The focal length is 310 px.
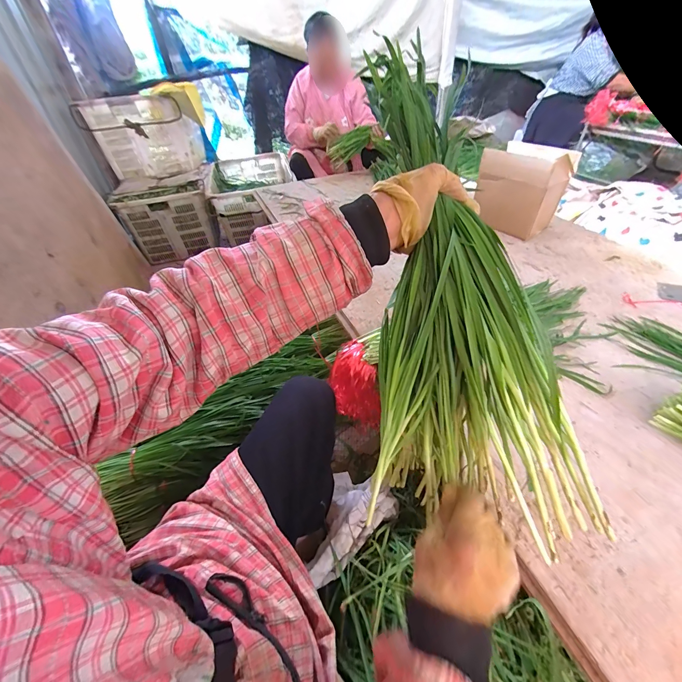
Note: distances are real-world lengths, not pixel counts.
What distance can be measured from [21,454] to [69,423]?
1.00 inches

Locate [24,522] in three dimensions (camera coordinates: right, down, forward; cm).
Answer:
(-19.3, 11.1, 18.8)

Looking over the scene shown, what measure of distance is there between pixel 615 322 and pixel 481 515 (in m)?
0.67

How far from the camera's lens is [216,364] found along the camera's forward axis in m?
0.28

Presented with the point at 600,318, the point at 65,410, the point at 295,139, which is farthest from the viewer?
the point at 295,139

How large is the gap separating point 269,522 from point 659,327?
2.855 feet

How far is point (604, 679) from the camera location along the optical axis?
0.32 metres

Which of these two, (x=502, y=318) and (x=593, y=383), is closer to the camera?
(x=502, y=318)

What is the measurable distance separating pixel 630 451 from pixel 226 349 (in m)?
0.60

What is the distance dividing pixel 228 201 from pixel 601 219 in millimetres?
1759

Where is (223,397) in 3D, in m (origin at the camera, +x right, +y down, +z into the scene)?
(-0.288, 0.139, 0.753)

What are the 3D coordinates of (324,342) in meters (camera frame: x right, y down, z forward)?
(-0.053, 0.006, 1.001)

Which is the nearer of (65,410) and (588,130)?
(65,410)

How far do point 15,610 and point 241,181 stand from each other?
2.33 meters

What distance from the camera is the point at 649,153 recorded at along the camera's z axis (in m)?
1.93

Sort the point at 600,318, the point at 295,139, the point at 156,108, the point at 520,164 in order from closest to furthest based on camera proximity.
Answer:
the point at 600,318, the point at 520,164, the point at 156,108, the point at 295,139

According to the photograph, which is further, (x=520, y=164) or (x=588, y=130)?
(x=588, y=130)

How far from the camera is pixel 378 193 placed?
29.8 centimetres

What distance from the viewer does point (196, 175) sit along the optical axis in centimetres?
170.8

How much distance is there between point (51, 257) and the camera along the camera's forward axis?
90.1 centimetres

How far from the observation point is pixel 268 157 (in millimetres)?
2080

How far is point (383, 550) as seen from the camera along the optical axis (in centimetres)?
56.8

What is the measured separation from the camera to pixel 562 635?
34.8 cm
